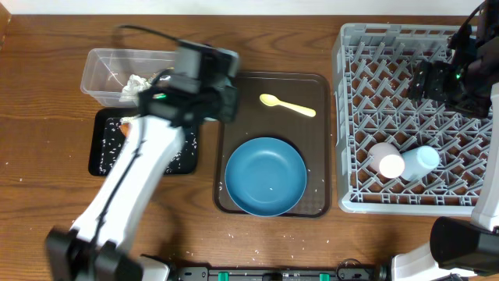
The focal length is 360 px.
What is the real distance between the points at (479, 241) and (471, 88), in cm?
23.1
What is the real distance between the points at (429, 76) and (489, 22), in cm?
11.4
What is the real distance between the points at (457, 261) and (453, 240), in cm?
2.5
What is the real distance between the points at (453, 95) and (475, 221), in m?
0.217
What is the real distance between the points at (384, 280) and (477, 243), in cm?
34.3
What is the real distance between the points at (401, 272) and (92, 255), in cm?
52.2
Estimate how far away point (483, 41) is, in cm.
49.7
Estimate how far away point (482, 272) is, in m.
0.482
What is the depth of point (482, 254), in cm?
40.0
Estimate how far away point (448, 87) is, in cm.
56.2
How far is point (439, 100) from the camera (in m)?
0.575
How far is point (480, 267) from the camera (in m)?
0.458
